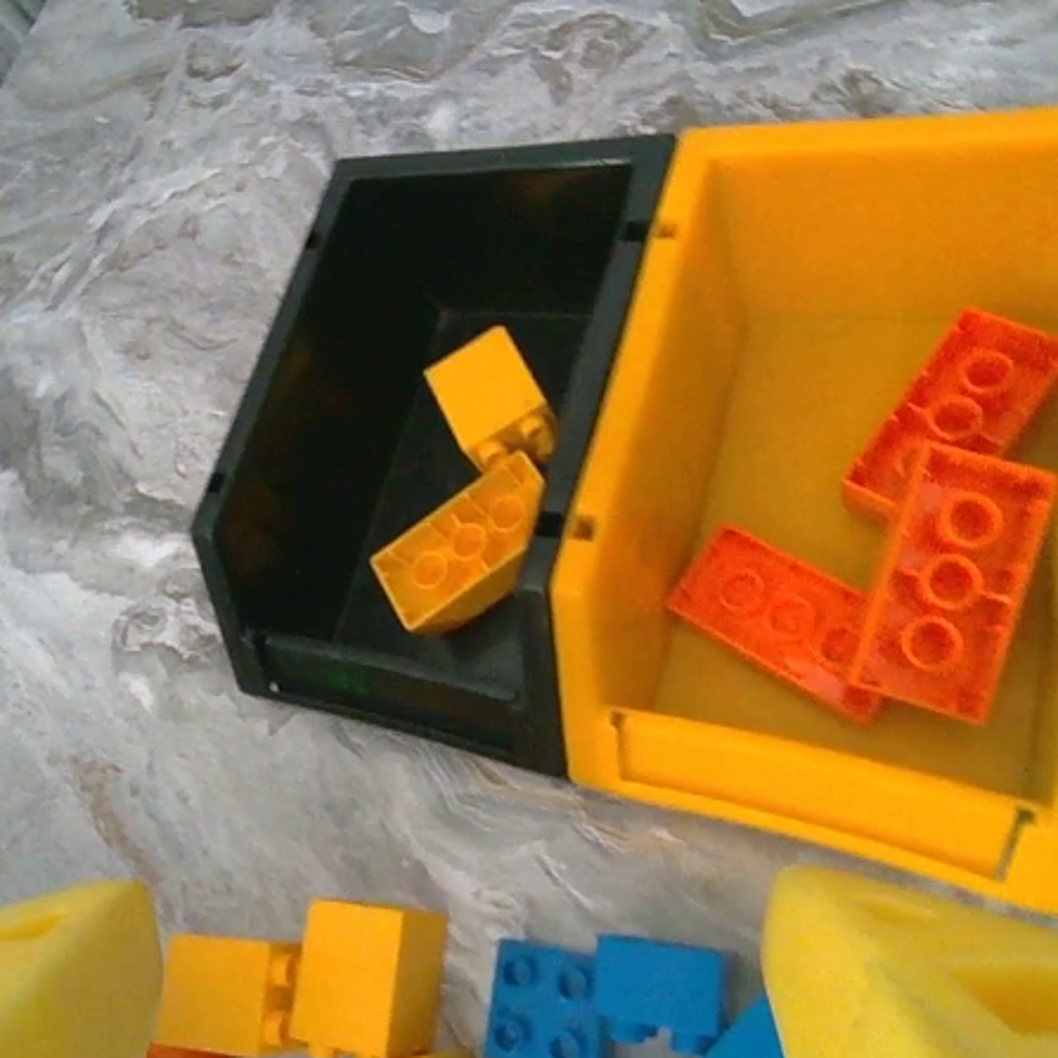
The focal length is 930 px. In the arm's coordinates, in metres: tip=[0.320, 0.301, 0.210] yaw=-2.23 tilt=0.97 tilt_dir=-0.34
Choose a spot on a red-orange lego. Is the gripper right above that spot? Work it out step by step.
Red-orange lego: at (971, 526)
Going straight down, the gripper lands at: (736, 972)
Gap right in the image: about 0.075 m
Gap up in the image: about 0.100 m
Image right, in the arm's axes = (cos(yaw), sin(yaw)) = (cos(-2.23), sin(-2.23)) = (-0.612, -0.790)
Image up, in the arm's axes = (-sin(yaw), cos(yaw)) = (0.790, -0.612)
Move = gap right * image right + gap up * image up = 0.075 * (-0.612, -0.790) + 0.100 * (0.790, -0.612) = (0.033, -0.120) m
Goal = tip + move = (0.320, 0.301) + (0.033, -0.120) = (0.353, 0.181) m
Length of the move = sqrt(0.033^2 + (-0.120)^2) = 0.124 m
Lined up (within 0.02 m)? 0.124 >= 0.02, so no
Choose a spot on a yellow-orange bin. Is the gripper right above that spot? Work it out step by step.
Yellow-orange bin: at (817, 249)
Going straight down, the gripper lands at: (736, 972)
Gap right in the image: about 0.056 m
Gap up in the image: about 0.194 m
Image right, in the arm's axes = (cos(yaw), sin(yaw)) = (cos(-2.23), sin(-2.23)) = (-0.612, -0.790)
Image up, in the arm's axes = (-sin(yaw), cos(yaw)) = (0.790, -0.612)
Move = gap right * image right + gap up * image up = 0.056 * (-0.612, -0.790) + 0.194 * (0.790, -0.612) = (0.119, -0.163) m
Goal = tip + move = (0.320, 0.301) + (0.119, -0.163) = (0.439, 0.138) m
Length of the move = sqrt(0.119^2 + (-0.163)^2) = 0.202 m
Lined up (within 0.02 m)? 0.202 >= 0.02, so no
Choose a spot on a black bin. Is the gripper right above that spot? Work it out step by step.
Black bin: at (429, 249)
Going straight down, the gripper lands at: (736, 972)
Gap right in the image: about -0.068 m
Gap up in the image: about 0.242 m
Image right, in the arm's axes = (cos(yaw), sin(yaw)) = (cos(-2.23), sin(-2.23)) = (-0.612, -0.790)
Image up, in the arm's axes = (-sin(yaw), cos(yaw)) = (0.790, -0.612)
Move = gap right * image right + gap up * image up = -0.068 * (-0.612, -0.790) + 0.242 * (0.790, -0.612) = (0.233, -0.094) m
Goal = tip + move = (0.320, 0.301) + (0.233, -0.094) = (0.553, 0.207) m
Length of the move = sqrt(0.233^2 + (-0.094)^2) = 0.251 m
Lined up (within 0.02 m)? 0.251 >= 0.02, so no
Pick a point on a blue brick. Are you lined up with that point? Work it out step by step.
Blue brick: at (545, 1030)
Going straight down, the gripper lands at: (736, 972)
Gap right in the image: about -0.054 m
Gap up in the image: about -0.012 m
Image right, in the arm's axes = (cos(yaw), sin(yaw)) = (cos(-2.23), sin(-2.23)) = (-0.612, -0.790)
Image up, in the arm's axes = (-sin(yaw), cos(yaw)) = (0.790, -0.612)
Move = gap right * image right + gap up * image up = -0.054 * (-0.612, -0.790) + (-0.012) * (0.790, -0.612) = (0.024, 0.050) m
Goal = tip + move = (0.320, 0.301) + (0.024, 0.050) = (0.344, 0.351) m
Length of the move = sqrt(0.024^2 + 0.050^2) = 0.055 m
Lined up (within 0.02 m)? 0.055 >= 0.02, so no
